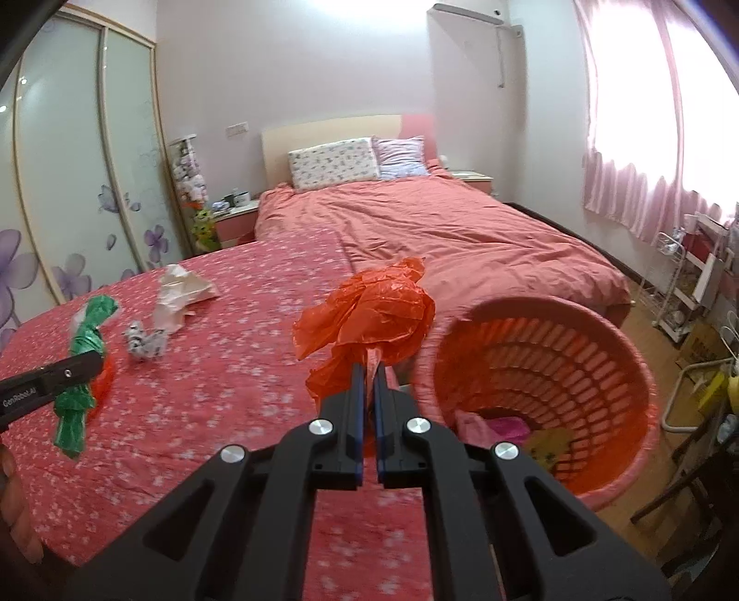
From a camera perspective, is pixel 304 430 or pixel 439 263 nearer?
pixel 304 430

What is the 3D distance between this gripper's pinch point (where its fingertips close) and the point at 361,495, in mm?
91

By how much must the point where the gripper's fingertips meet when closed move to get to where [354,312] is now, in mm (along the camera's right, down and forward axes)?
(-8, -32, 7)

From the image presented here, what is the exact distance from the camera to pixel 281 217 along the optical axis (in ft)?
4.99

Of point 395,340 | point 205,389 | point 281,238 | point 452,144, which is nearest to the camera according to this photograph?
point 395,340

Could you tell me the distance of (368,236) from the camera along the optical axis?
44.87 inches

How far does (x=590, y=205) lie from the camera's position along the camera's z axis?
176.1 cm

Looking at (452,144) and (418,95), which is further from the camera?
(452,144)

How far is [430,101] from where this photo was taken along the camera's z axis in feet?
6.80

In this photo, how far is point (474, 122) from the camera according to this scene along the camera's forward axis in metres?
2.25

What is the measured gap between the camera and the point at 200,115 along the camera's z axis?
5.483 ft

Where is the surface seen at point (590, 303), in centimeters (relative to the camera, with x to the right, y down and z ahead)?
(76.6, 0.2, 76.2)

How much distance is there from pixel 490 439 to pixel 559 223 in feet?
8.81

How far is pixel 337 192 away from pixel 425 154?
0.96 meters

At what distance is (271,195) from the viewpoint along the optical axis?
1873 millimetres

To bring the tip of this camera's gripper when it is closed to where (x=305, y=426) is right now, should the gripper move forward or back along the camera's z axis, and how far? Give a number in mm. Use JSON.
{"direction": "back", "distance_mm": 52}

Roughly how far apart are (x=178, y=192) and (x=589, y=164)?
3.44 meters

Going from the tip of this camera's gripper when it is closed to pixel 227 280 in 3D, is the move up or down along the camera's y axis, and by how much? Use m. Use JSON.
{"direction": "up", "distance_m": 0.072}

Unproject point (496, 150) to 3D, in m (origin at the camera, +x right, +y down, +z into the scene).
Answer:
(1.339, -1.598, 2.447)

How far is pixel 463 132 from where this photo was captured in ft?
7.51

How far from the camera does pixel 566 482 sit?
0.25 metres

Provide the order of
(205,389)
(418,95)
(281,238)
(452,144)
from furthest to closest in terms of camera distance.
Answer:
(452,144)
(418,95)
(281,238)
(205,389)

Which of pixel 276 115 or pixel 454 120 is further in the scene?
pixel 454 120

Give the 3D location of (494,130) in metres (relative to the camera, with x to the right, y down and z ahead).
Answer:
(1.304, -1.772, 2.324)

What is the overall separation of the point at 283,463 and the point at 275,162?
2.37 m

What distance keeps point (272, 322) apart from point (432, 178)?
205.6cm

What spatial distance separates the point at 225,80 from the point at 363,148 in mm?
1364
